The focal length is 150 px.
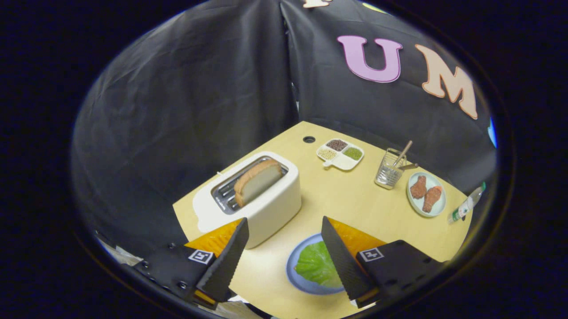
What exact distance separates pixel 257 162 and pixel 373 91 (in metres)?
0.640

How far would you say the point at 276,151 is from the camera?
0.610m

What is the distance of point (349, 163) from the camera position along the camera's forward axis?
0.486m

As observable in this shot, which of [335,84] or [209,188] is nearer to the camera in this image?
[209,188]

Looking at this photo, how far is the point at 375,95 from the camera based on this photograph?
0.520 metres

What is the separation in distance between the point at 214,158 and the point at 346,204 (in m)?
0.616

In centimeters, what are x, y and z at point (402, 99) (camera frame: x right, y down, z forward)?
(50.5, -33.6, 42.6)

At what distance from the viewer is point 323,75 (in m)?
0.620

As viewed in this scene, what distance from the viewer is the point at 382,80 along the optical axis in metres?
0.441

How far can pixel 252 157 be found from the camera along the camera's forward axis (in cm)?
32.4

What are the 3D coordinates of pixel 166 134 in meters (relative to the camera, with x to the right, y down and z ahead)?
(-0.495, -0.146, 0.426)

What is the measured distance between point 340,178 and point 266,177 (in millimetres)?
306

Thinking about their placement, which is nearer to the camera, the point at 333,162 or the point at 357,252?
the point at 357,252

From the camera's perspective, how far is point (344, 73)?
1.779 feet

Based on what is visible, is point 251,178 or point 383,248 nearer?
point 383,248

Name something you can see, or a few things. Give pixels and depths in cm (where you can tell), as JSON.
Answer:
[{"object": "bottle", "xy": [463, 207]}, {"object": "blue plate", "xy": [293, 271], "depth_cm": 23.0}, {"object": "white toaster", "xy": [266, 208], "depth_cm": 23.4}, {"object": "stick", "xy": [404, 152], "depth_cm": 35.8}, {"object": "wooden table", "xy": [346, 199], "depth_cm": 39.4}, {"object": "green leaf", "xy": [316, 265], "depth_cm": 23.5}]

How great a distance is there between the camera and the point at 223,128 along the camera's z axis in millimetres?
619

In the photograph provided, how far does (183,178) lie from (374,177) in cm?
80.5
